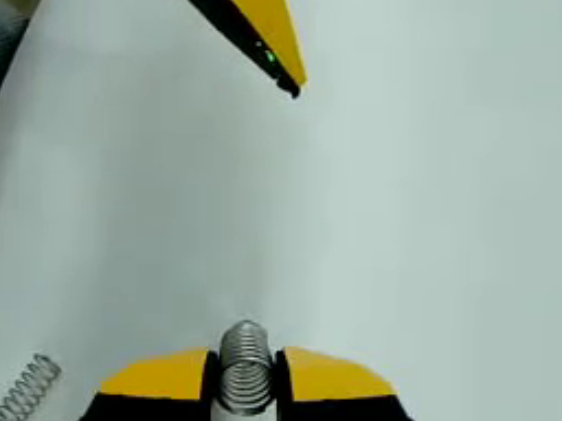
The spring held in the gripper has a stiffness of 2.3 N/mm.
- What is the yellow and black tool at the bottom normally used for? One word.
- Gripping
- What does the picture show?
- Yellow and black gripper fingers hold a metal spring above a pale surface, with another spring at the lower left and a yellow and black pointed object at the top.
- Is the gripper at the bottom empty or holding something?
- The gripper at the bottom is holding something between its fingers.
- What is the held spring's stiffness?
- The held spring's stiffness is 2.3 N/mm.
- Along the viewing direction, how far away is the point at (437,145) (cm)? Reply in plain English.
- From where the picture was taken, the point at (437,145) is about 23.9 cm away.
